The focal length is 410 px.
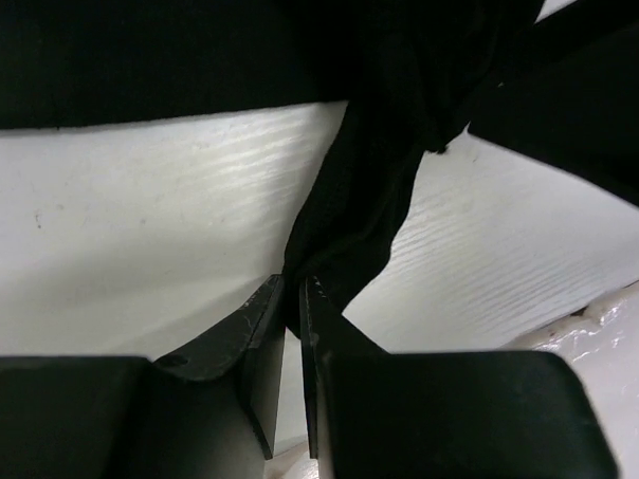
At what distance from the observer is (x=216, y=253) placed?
15.3cm

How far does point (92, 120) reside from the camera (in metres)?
0.131

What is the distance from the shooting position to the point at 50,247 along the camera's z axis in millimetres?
134

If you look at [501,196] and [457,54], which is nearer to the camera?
[457,54]

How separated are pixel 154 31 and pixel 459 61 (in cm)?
10.5

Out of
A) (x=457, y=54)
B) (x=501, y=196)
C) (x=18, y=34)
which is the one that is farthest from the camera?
(x=501, y=196)

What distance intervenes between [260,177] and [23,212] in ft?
0.261

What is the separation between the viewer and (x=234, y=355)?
0.253ft

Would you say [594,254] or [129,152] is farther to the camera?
[594,254]

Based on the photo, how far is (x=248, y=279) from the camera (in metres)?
0.160

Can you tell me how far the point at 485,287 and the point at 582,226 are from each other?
2.52 inches

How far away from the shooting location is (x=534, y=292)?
0.692 ft

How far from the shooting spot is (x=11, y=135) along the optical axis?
0.125 meters

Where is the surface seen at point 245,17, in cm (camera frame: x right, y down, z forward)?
(-2.5, -7.6, 13.9)

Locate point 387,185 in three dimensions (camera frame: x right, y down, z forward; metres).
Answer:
(0.026, -0.020, 0.158)

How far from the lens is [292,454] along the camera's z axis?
0.179 meters

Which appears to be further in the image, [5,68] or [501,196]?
[501,196]

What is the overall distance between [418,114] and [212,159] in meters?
0.075

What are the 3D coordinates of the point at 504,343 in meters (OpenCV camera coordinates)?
(0.093, 0.052, 0.210)

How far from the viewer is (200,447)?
57 mm

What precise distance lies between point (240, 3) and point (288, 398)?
0.153 m

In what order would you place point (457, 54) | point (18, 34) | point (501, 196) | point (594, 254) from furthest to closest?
point (594, 254), point (501, 196), point (457, 54), point (18, 34)
